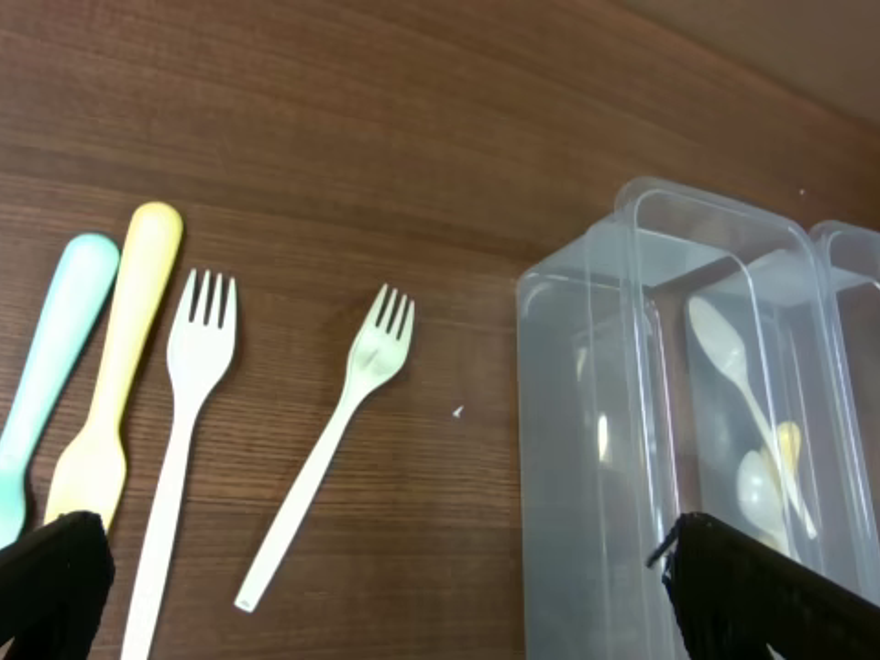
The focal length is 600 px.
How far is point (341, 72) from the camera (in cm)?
33.4
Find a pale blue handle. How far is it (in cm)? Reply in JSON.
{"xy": [85, 275], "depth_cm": 24.8}
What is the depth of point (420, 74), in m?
0.36
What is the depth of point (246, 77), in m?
0.31
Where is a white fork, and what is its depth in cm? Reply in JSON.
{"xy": [378, 354], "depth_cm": 28.7}
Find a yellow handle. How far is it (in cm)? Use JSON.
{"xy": [154, 231], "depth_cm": 26.3}
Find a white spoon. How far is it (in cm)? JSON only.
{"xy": [719, 340], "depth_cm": 37.4}
